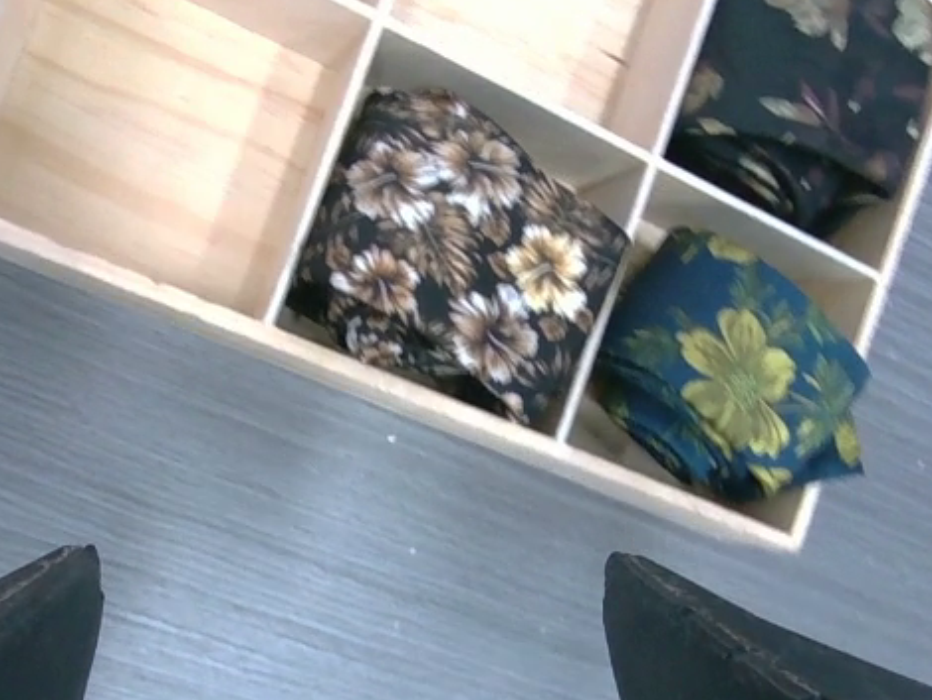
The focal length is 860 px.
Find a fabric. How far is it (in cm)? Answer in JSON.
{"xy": [461, 256], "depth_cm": 26.0}
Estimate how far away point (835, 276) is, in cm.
33.8
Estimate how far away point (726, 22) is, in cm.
30.3
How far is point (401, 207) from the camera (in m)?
0.260
